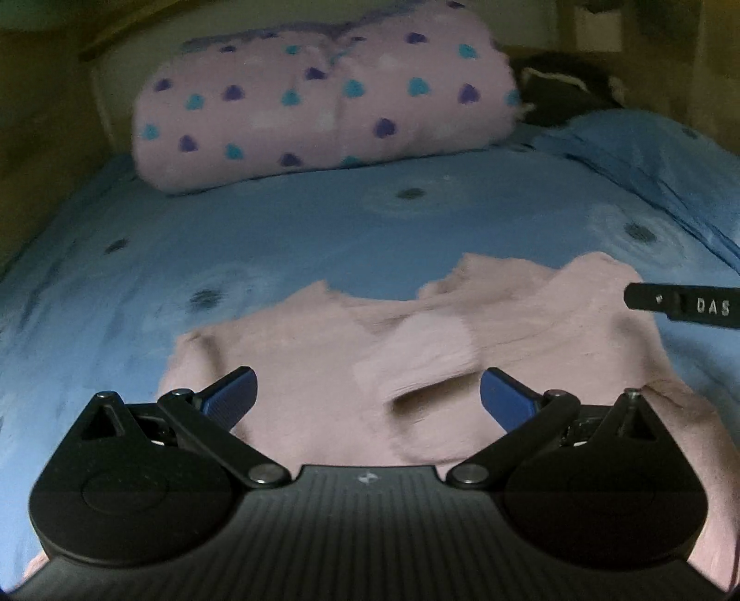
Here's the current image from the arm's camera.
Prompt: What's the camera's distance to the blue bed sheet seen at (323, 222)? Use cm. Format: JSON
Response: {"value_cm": 50.7}

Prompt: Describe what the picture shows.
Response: A black gripper with blue finger pads is over a crumpled pale pink cloth on a blue patterned sheet, with a rolled pink heart-print blanket behind it.

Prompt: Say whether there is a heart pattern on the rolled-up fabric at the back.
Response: Yes, there is.

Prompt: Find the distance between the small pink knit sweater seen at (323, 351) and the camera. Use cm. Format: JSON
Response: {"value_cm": 29.2}

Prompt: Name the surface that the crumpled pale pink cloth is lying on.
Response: A bed with a blue patterned sheet.

